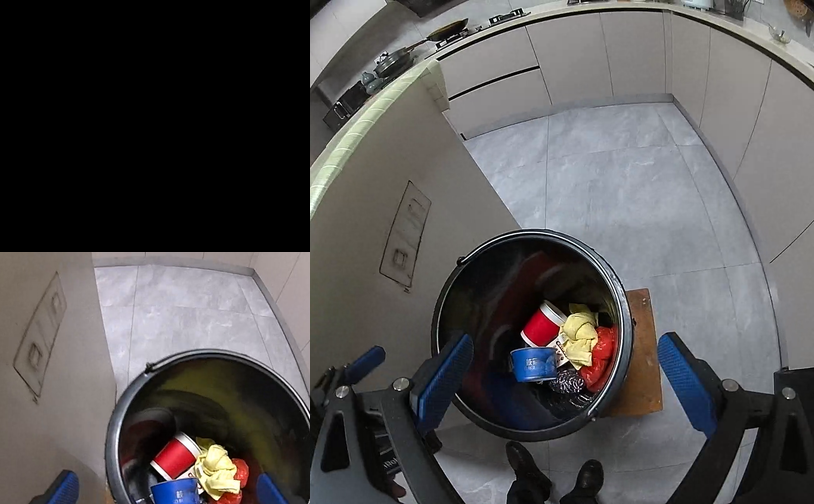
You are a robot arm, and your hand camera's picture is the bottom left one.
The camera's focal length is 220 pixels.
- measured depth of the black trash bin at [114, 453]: 20.3cm
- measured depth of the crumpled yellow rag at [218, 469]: 35.7cm
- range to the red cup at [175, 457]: 38.2cm
